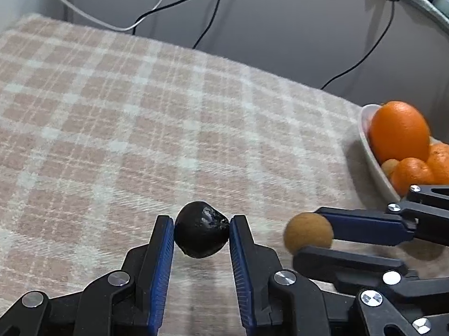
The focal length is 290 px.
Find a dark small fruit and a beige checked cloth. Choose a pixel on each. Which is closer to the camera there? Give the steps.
Dark small fruit: at (200, 230), depth ≈ 12.0 cm
Beige checked cloth: at (45, 163), depth ≈ 15.9 cm
Compare the depths: 12.0 < 15.9
Answer: dark small fruit
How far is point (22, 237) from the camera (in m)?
0.125
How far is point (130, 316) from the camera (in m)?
0.069
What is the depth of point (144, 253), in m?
0.096
